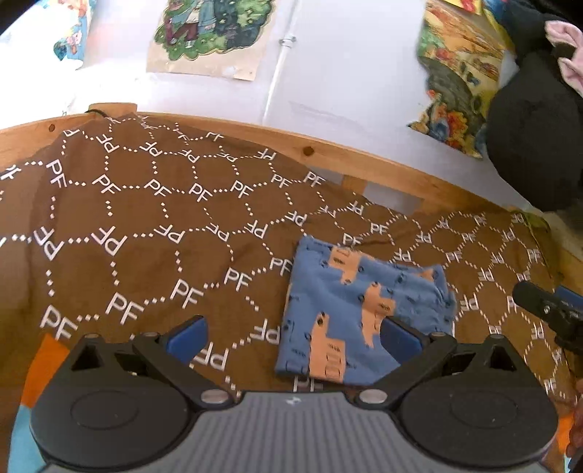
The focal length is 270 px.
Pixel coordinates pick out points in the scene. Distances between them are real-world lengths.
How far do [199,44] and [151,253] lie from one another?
0.48 metres

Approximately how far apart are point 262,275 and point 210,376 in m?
0.15

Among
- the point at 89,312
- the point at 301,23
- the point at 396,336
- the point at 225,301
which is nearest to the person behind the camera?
the point at 396,336

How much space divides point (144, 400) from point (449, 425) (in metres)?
0.07

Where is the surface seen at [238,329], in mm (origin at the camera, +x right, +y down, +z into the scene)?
(-60, 85, 282)

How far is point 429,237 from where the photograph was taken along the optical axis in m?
0.48

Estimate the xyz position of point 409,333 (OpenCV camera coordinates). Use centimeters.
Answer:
(4.9, 3.5, 10.5)

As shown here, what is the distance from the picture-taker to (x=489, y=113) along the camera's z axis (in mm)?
362

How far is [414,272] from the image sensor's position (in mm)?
365

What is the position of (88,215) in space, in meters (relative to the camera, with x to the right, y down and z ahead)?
(-0.212, -0.037, 0.219)

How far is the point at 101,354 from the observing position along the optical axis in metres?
0.07

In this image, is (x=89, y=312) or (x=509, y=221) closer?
(x=89, y=312)

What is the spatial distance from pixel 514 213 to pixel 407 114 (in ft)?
1.10

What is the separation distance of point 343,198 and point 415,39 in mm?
432

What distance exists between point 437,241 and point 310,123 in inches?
13.92

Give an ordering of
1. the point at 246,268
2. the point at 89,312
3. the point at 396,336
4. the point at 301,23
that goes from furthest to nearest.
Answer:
the point at 301,23 > the point at 246,268 > the point at 89,312 > the point at 396,336

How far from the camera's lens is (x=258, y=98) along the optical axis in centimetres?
49.9

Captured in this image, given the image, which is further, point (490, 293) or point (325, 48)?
point (325, 48)

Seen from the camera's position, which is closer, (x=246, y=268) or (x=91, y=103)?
(x=246, y=268)

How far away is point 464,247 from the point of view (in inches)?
17.47

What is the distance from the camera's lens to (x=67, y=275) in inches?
7.15

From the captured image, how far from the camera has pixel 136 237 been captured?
254mm

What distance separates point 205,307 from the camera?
11.02 inches
